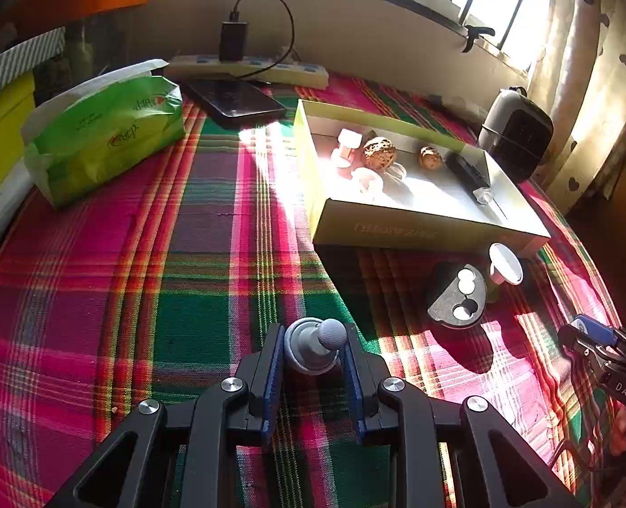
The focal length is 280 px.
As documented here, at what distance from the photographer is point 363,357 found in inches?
3.62

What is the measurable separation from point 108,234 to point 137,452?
14.1 centimetres

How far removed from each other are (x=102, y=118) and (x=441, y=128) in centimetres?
48.6

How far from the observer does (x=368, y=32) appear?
1.363 ft

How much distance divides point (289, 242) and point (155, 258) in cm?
8.0

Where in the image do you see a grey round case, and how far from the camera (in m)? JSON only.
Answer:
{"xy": [458, 299], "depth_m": 0.145}

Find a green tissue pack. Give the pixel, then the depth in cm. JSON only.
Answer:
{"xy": [105, 131], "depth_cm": 14.7}

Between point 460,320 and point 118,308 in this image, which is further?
point 460,320

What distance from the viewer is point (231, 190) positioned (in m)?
0.184

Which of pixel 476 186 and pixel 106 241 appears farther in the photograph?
pixel 476 186

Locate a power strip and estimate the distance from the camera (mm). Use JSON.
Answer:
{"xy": [249, 68], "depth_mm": 334}

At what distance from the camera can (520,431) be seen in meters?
0.112

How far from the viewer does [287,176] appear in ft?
0.677

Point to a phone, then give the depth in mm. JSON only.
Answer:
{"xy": [238, 102], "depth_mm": 261}

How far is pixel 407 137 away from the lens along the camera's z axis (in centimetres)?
26.9

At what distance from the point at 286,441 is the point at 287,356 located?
39 mm

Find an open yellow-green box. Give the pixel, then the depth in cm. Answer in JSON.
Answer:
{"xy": [424, 221], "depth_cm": 15.9}

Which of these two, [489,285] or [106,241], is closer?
[106,241]

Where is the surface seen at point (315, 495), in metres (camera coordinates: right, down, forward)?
(0.001, 0.102, 0.084)

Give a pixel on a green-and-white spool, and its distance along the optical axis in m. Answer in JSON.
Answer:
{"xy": [505, 268], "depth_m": 0.154}

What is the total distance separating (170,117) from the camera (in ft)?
0.589

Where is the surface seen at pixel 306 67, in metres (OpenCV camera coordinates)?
(-0.011, -0.299, 0.370)

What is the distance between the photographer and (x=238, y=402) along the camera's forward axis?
71 mm
